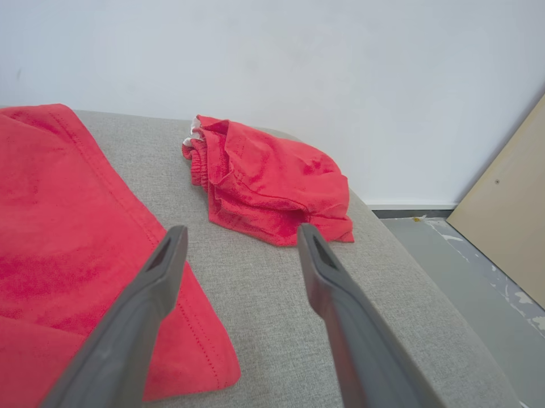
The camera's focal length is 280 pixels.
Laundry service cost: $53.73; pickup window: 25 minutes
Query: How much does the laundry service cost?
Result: The laundry service costs $53.73.
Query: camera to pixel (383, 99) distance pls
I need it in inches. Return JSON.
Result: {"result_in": 27.3}
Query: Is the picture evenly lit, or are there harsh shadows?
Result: The lighting is soft and fairly even, with no harsh shadows.
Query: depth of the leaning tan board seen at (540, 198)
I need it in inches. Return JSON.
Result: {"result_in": 31.6}
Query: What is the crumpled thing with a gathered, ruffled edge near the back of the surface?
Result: It is a bunched-up piece of red fabric, possibly a garment.
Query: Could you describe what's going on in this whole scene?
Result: Two dark gripper fingers reach over a grey, fabric-like surface holding two pieces of red cloth, one spread out at the left and one crumpled farther back. Behind the surface is a plain white wall, and at the right there is a grey floor with a tan panel.
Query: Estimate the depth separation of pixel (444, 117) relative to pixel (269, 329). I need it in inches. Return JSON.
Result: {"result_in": 23.6}
